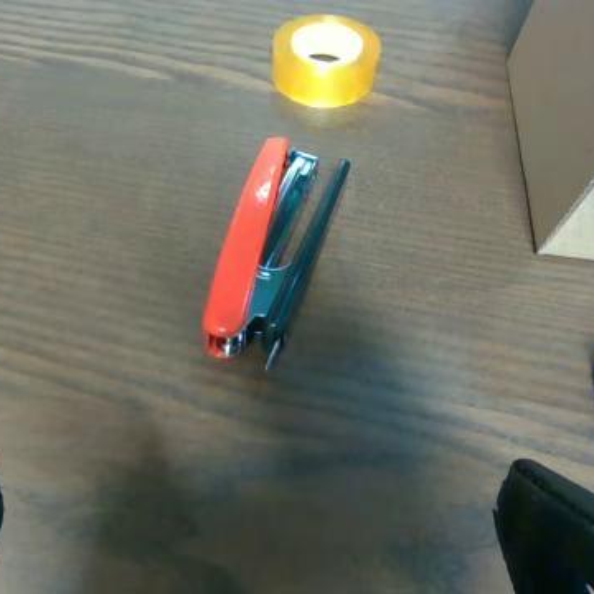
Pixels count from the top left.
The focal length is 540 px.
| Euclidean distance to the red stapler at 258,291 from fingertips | 4.2 inches. |
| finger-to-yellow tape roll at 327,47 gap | 10.0 inches. |
